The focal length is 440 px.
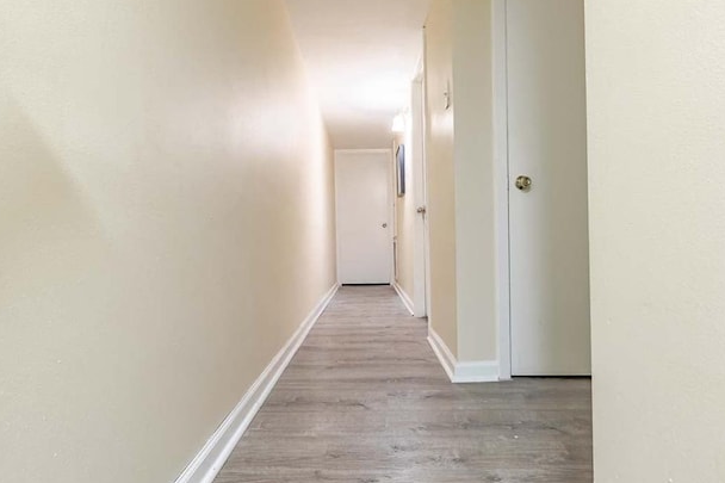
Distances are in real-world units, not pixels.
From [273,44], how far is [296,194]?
0.93 metres

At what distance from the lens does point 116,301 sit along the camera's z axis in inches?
29.8

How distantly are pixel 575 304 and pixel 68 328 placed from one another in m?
1.85

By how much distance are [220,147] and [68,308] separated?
783 mm

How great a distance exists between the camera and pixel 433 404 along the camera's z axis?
5.33ft

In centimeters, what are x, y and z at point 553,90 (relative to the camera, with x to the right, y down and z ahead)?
(81, -64, 188)

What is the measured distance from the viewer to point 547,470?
1.14 m

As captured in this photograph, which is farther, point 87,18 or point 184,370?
point 184,370

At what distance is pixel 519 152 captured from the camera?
1868 millimetres

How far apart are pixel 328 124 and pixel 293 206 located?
237 centimetres

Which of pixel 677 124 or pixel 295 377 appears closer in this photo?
pixel 677 124

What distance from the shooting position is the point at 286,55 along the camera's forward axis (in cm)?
247

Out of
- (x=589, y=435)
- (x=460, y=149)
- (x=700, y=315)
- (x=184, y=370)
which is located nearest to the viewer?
(x=700, y=315)

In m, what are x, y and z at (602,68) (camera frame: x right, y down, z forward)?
(0.39, -0.28, 0.71)

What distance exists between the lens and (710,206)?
0.52m

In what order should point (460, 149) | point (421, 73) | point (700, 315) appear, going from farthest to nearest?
point (421, 73)
point (460, 149)
point (700, 315)

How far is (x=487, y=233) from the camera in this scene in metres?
1.90

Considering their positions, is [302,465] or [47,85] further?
[302,465]

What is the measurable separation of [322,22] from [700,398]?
2.61m

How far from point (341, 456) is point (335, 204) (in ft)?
16.2

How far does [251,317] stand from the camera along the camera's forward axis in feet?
5.29

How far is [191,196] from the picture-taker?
1.10 m

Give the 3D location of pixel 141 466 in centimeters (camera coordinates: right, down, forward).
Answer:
(-42, 42, 81)
